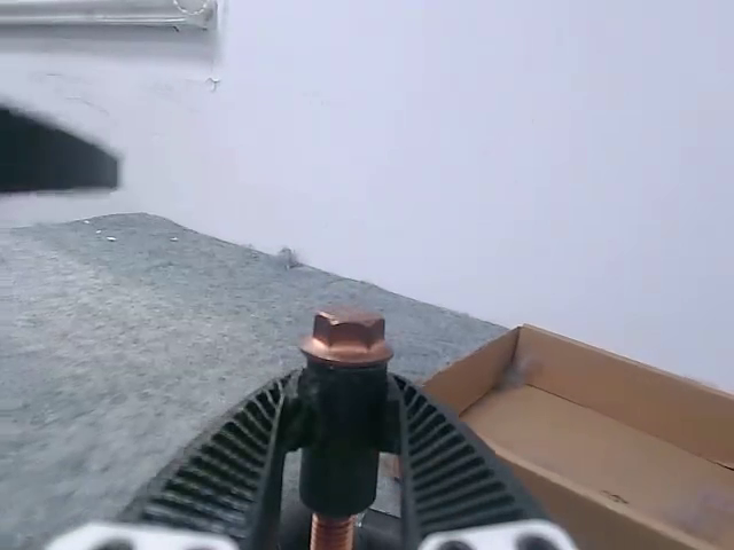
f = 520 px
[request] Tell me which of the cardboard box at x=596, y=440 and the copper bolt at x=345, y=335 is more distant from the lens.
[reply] cardboard box
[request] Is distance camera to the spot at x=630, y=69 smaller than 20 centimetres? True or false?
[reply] false
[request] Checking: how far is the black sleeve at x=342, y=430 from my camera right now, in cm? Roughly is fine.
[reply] 11
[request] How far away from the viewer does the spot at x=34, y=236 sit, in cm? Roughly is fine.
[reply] 57
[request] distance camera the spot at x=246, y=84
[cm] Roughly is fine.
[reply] 58
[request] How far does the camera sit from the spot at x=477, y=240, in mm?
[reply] 476
